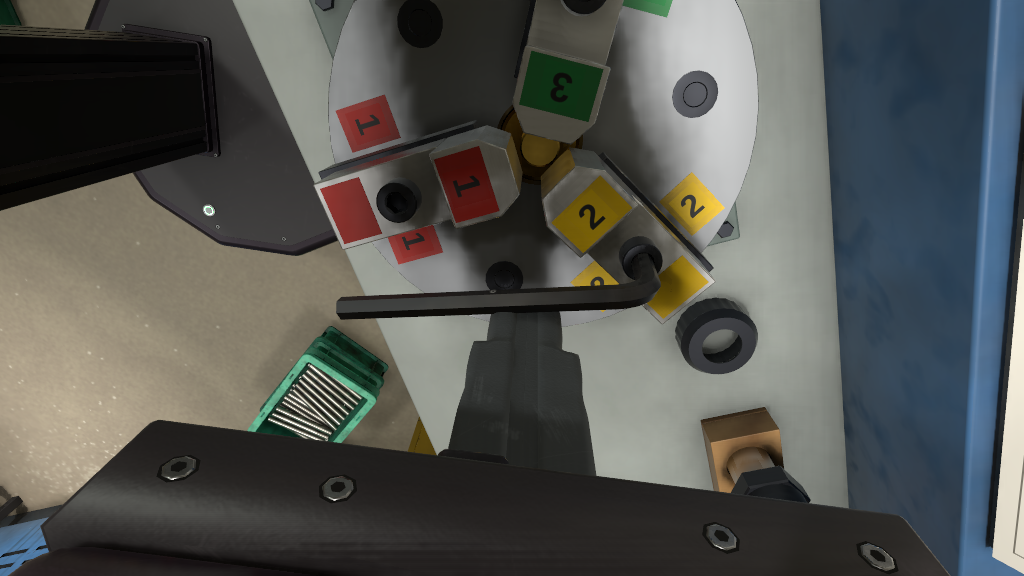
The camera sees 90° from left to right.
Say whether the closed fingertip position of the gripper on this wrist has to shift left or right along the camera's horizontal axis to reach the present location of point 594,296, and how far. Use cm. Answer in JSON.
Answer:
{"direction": "right", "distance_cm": 1.9}

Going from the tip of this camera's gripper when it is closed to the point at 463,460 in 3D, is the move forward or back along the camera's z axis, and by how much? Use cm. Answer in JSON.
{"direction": "back", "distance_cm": 8.8}

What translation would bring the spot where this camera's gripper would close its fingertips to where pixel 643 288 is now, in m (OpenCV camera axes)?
(0.032, -0.012, -0.021)

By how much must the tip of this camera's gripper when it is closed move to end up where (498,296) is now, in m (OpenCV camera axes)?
(-0.008, -0.010, -0.017)

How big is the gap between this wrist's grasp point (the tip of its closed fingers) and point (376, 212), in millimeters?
63

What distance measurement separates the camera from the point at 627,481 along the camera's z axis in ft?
0.25

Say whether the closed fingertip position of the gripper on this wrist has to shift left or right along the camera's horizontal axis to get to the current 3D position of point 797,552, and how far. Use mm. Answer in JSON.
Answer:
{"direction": "right", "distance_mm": 33}

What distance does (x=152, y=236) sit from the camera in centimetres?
120.6

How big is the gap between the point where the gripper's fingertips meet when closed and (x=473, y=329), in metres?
0.15

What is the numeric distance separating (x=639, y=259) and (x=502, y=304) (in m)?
0.05

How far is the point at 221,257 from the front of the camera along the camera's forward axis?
122.0 centimetres

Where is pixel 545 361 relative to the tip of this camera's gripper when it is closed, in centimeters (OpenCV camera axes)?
(0.4, 0.5, -3.8)

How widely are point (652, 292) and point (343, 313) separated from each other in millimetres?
90

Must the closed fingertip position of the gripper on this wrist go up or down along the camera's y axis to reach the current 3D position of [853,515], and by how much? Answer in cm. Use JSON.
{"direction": "down", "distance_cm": 2.0}

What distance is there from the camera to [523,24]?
179mm

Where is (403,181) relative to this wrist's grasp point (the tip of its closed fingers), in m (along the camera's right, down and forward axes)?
(-0.038, -0.046, 0.001)

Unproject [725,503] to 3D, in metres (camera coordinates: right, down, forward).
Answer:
(0.030, 0.031, 0.073)

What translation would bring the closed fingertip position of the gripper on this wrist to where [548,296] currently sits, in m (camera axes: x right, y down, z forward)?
(0.006, -0.010, -0.019)

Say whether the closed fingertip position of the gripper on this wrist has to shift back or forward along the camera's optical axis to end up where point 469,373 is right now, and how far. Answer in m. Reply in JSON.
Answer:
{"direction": "back", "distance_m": 0.045}
